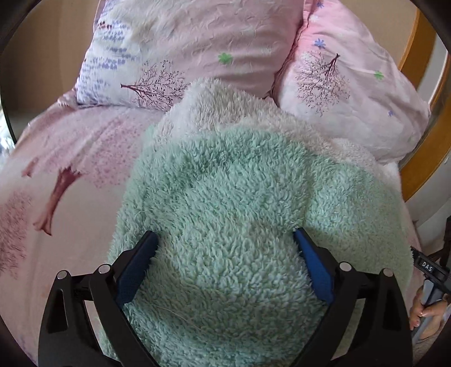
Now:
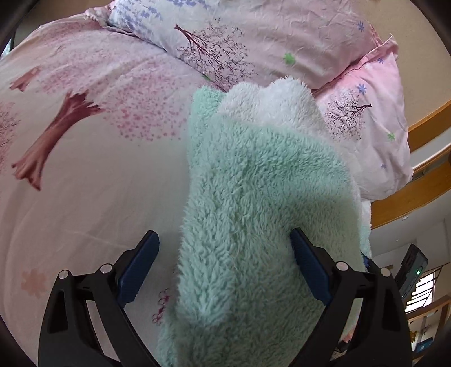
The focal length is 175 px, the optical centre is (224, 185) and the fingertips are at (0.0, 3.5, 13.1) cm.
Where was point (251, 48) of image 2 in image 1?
[185, 69]
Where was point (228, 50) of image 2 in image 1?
[167, 82]
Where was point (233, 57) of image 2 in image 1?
[174, 85]
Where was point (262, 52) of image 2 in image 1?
[196, 67]
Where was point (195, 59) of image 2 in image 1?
[149, 102]
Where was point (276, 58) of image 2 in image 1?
[212, 64]
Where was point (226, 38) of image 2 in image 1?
[160, 74]
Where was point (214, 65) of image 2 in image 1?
[164, 100]
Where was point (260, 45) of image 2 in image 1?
[192, 62]
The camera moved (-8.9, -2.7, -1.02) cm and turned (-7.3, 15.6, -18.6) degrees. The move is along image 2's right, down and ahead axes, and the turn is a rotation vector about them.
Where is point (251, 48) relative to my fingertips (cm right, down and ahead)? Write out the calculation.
In image 1: (185, 69)
Lens distortion: too large to triangulate
Depth by eye ≈ 19.2 cm
Right of the camera ≈ 3.9 cm
Down from the camera ≈ -19.8 cm
Offset = (right, down, depth) − fingertips = (3.9, -19.8, 19.2) − (0.0, 3.5, 13.1) = (3.9, -23.3, 6.1) cm
Between the fingers? no
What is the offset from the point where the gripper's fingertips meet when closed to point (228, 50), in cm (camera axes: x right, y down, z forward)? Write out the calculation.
In image 1: (167, 82)
Lens distortion: too large to triangulate
Depth by eye ≈ 19.2 cm
Right of the camera ≈ 0.6 cm
Down from the camera ≈ -19.2 cm
Offset = (right, down, depth) − fingertips = (0.6, -19.2, 19.2) − (0.0, 3.5, 13.1) = (0.6, -22.7, 6.1) cm
Between the fingers? no
